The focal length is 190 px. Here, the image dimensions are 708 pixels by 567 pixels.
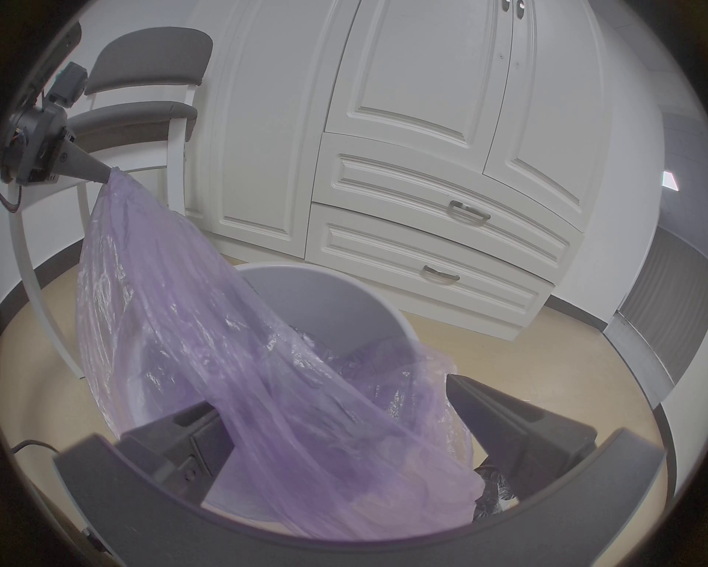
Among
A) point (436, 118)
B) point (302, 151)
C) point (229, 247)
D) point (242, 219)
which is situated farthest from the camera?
point (229, 247)

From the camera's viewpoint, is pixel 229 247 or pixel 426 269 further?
pixel 229 247

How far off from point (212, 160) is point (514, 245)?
94.9cm

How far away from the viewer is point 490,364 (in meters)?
0.464

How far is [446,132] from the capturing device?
34.0 cm

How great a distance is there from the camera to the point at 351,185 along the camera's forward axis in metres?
0.445

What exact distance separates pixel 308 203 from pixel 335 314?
37.7 centimetres

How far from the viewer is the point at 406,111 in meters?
0.337

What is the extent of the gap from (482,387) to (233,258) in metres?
0.790

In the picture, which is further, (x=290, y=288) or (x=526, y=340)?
(x=526, y=340)

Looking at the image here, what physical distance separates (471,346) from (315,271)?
54.5 centimetres

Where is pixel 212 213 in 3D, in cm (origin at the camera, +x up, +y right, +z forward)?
(25.3, -50.8, 56.8)

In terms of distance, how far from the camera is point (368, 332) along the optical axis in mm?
213

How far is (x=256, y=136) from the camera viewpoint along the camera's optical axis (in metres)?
0.420

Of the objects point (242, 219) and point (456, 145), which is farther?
point (242, 219)

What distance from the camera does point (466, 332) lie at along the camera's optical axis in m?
0.575

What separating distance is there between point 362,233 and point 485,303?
43.1 cm

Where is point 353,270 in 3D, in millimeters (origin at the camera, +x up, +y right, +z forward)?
(42, 0, 563)

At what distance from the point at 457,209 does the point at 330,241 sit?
34.8 cm

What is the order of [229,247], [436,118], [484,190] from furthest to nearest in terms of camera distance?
[229,247] → [484,190] → [436,118]

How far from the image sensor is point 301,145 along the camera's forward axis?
0.419 meters

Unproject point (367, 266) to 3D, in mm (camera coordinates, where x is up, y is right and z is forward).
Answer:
(51, 39, 546)

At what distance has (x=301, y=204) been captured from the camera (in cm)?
49.6
